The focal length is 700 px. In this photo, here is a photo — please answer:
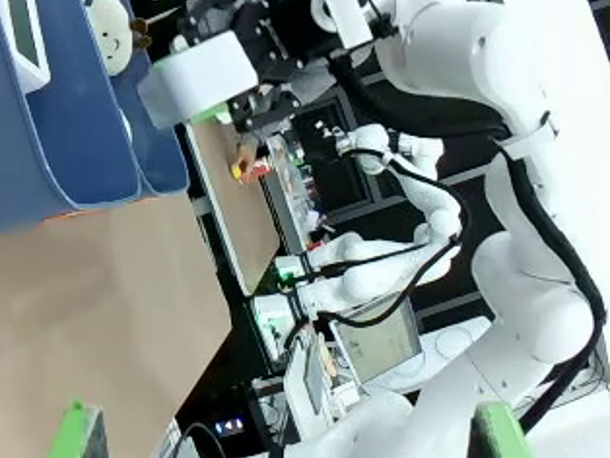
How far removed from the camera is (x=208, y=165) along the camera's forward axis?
2088 millimetres

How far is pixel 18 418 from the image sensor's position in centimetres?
44.1

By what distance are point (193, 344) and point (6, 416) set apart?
478 millimetres

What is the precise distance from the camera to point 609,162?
163.63 inches

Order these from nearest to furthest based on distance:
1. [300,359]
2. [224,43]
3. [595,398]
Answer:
[224,43]
[300,359]
[595,398]

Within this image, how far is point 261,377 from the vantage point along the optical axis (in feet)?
6.546

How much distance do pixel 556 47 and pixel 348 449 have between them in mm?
3744

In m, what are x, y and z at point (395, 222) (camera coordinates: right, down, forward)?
(0.603, -0.045, 4.668)

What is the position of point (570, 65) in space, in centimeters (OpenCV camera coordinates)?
(166.3, -101.7, 411.4)

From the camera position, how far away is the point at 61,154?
0.591 m

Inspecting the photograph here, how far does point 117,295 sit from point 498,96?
1.393ft

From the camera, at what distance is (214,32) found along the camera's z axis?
596 mm

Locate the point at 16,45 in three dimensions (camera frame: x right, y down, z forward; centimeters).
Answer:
(-22.2, -14.3, 50.2)

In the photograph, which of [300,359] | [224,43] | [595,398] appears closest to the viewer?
[224,43]

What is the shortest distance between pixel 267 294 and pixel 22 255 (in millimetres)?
1732

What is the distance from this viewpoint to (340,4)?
0.534m

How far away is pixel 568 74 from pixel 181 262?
12.337 ft

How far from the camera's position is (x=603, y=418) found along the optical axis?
13.320 ft

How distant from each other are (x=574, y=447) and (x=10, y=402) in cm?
408.4

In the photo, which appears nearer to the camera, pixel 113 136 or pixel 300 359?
pixel 113 136

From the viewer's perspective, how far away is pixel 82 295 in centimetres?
61.7

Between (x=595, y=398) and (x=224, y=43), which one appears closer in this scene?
(x=224, y=43)
